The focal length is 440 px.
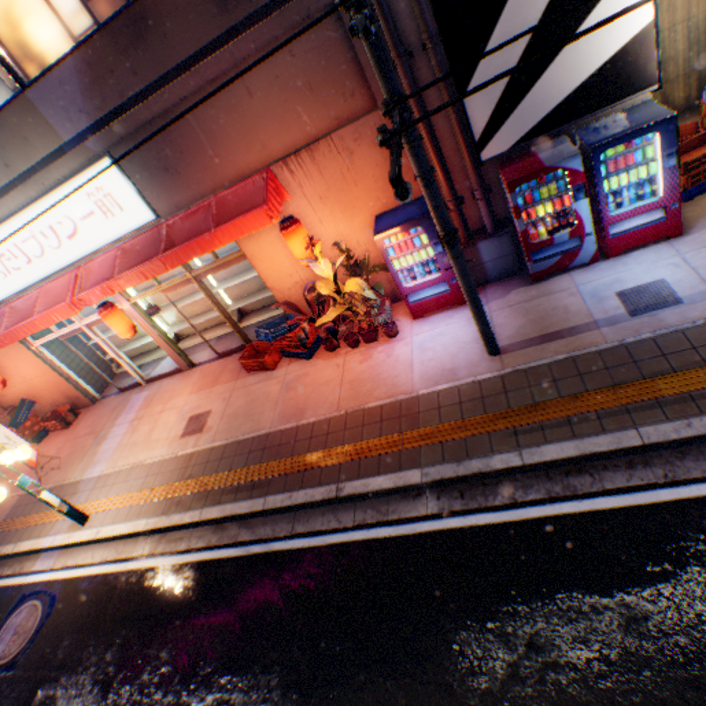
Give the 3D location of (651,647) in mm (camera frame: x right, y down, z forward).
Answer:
(2764, 2727, 4262)

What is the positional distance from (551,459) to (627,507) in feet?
2.98

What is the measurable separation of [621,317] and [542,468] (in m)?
2.76

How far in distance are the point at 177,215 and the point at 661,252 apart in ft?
29.2

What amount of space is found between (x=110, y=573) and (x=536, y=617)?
7.39 metres

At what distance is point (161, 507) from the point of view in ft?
27.8

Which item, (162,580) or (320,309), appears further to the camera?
(320,309)

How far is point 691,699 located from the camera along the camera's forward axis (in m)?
3.93

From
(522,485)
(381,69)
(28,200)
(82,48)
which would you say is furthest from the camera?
(28,200)

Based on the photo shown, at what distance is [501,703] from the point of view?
445 centimetres

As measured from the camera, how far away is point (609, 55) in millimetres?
6351

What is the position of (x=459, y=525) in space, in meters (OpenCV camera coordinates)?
(1.39, 2.25, 5.86)

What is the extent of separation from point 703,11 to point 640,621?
11196 millimetres

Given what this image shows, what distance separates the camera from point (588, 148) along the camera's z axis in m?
6.61

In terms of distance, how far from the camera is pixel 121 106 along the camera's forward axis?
294 inches

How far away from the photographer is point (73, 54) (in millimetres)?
7134

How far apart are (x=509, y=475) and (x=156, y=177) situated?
27.4 feet

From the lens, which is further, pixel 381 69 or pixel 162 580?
pixel 162 580

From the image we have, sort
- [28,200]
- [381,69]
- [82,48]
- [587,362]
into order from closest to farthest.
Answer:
[381,69]
[587,362]
[82,48]
[28,200]

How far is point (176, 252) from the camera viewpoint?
27.2 ft

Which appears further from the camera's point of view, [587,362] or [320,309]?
[320,309]

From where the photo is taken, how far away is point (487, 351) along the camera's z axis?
7.37 m

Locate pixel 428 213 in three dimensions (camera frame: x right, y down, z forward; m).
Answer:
(1.29, -2.41, 7.51)
